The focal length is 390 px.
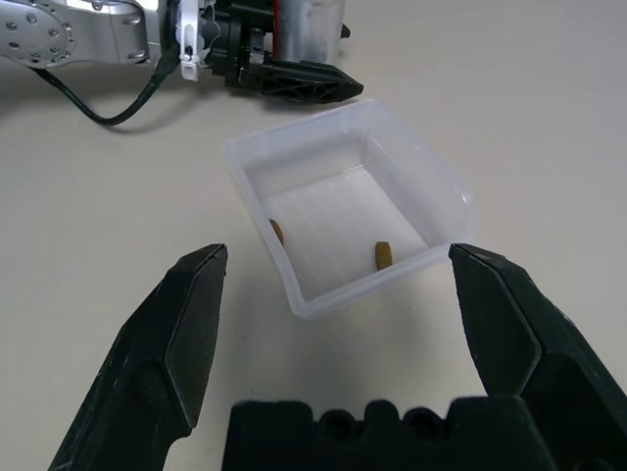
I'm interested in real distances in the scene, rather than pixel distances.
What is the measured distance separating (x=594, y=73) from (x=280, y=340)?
37.6 centimetres

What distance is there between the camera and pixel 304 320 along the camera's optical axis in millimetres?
209

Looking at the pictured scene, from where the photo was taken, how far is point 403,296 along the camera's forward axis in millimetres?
216

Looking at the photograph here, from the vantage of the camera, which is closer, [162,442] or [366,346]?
[162,442]

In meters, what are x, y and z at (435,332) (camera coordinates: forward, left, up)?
(0.203, -0.068, -0.051)

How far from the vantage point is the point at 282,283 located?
224 millimetres

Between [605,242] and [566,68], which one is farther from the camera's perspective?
[566,68]

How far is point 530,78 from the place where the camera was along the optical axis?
347mm

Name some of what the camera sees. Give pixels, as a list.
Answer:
- box [431,168]

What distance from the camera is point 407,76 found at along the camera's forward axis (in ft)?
1.156

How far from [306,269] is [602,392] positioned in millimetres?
170

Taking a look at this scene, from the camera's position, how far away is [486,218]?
245 millimetres

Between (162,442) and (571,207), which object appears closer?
(162,442)

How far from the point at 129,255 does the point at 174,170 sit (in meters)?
0.079

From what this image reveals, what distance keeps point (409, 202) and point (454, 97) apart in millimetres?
138

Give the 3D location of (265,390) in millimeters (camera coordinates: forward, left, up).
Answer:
(187, 20, -75)

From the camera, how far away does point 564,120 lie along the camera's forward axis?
1.010ft

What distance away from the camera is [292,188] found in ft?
0.877
